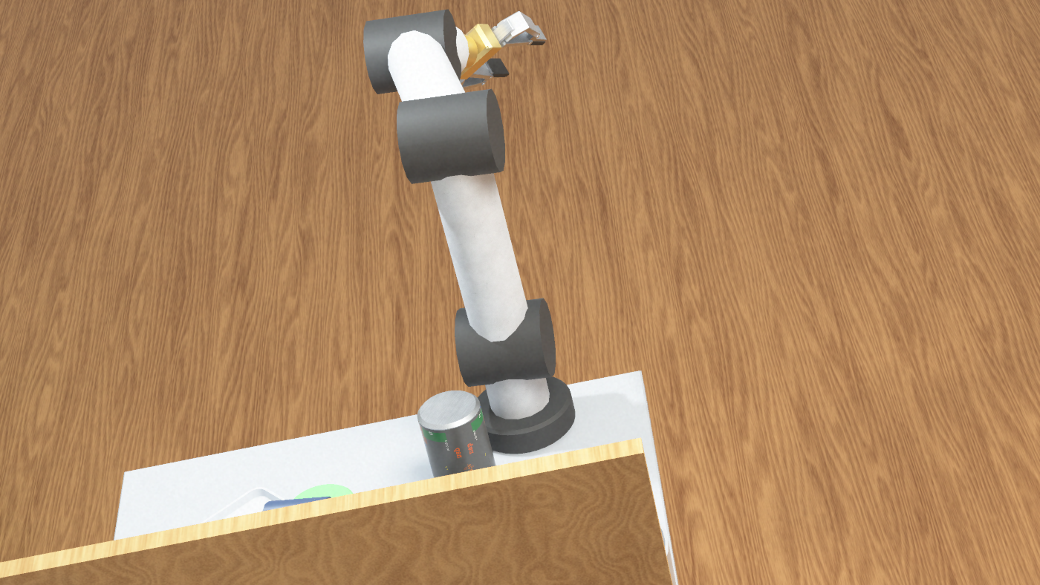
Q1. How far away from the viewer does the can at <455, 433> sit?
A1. approximately 2.7 metres

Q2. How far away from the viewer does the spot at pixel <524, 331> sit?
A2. approximately 2.7 metres

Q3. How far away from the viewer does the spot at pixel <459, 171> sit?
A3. approximately 2.6 metres

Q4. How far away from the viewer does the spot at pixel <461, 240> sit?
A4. approximately 2.6 metres

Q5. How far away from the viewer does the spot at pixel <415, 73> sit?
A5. approximately 2.7 metres

